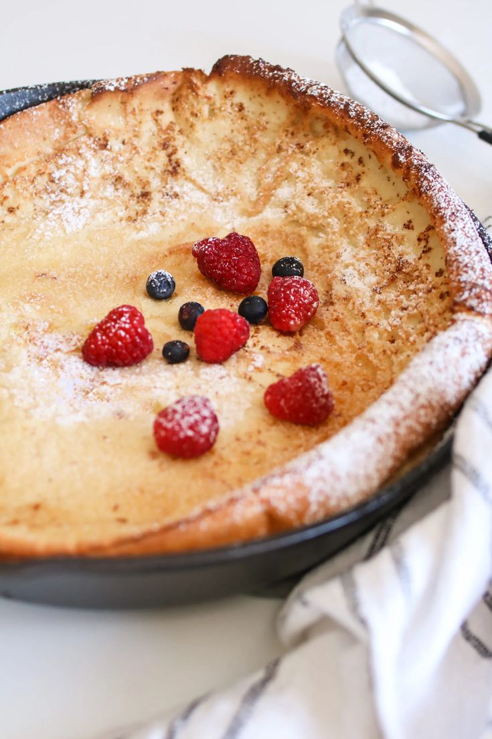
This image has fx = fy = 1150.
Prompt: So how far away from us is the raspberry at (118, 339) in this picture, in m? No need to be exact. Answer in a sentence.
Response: The range from the camera to the raspberry at (118, 339) is 0.35 m.

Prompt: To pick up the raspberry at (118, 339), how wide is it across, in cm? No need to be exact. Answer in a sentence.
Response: To fit around the raspberry at (118, 339), the fingers should spread 2 cm.

